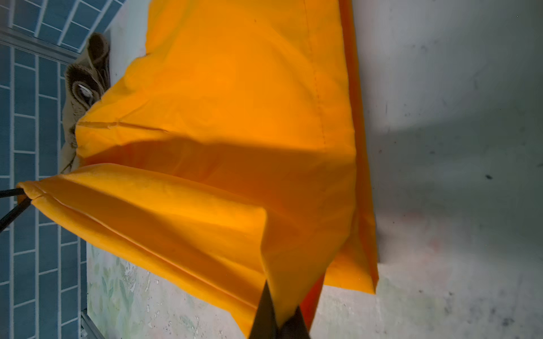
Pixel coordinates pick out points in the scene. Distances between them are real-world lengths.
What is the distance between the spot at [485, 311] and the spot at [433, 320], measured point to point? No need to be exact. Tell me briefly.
Best guess: 3 centimetres.
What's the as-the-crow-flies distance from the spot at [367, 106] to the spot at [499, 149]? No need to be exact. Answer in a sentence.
It's about 7 centimetres.
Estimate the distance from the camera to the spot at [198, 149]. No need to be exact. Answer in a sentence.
The camera is 21 centimetres from the spot at [198, 149].
